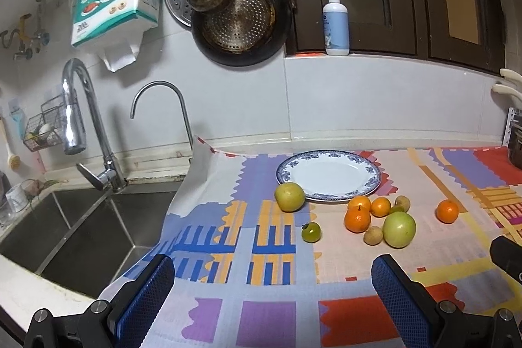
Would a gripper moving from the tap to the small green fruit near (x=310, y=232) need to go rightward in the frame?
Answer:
Yes
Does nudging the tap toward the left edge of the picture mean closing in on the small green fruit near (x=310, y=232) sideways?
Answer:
No
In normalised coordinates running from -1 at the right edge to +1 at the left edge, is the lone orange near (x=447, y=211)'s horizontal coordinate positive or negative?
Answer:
Negative
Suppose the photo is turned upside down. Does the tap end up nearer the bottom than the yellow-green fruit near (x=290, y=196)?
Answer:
Yes
